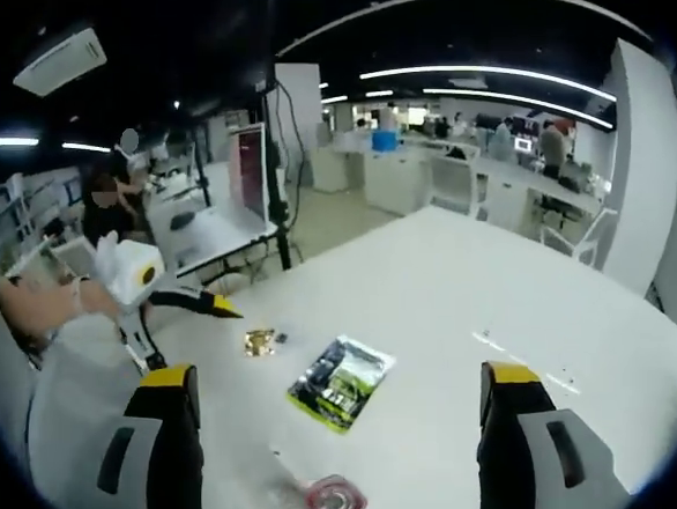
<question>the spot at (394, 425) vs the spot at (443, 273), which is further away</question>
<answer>The spot at (443, 273)</answer>
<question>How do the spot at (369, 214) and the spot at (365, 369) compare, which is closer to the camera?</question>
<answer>The spot at (365, 369)</answer>
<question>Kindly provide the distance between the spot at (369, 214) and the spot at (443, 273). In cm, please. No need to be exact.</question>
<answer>236cm</answer>
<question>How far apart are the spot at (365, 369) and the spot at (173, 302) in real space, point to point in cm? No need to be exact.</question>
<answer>31cm</answer>
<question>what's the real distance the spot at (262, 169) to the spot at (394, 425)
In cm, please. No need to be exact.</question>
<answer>53cm</answer>
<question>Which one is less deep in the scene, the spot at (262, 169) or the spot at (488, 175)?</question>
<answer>The spot at (262, 169)</answer>
